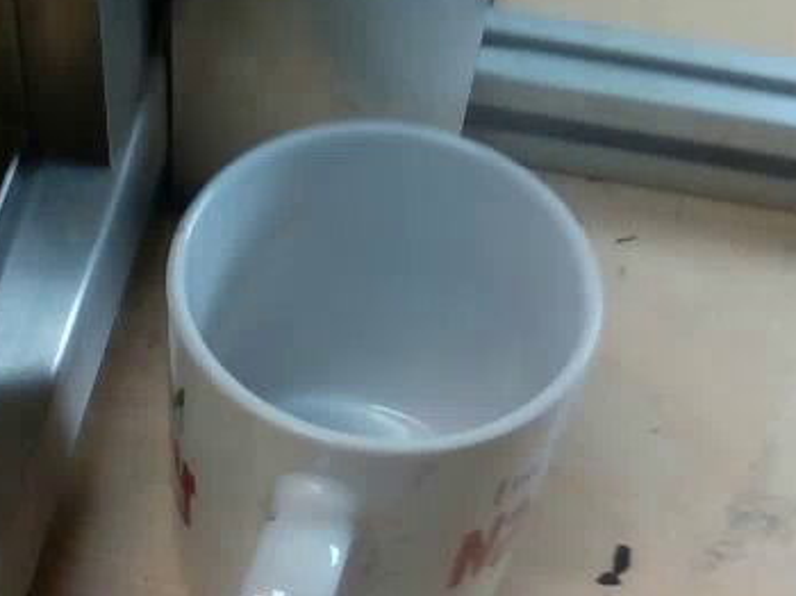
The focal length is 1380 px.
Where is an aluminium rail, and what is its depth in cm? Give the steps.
Location: (722, 105)
Endpoints: (704, 193), (728, 50)
Span in pixels = sqrt((728 - 704)**2 + (193 - 50)**2) = 145 px
Actual span ~ 4.0 cm
Distance from the camera = focal length * actual span / span in pixels = 1380 * 4.0 / 145 = 38.1 cm
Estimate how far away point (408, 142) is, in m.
0.282
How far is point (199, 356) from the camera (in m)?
0.251
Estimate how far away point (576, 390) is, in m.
0.258
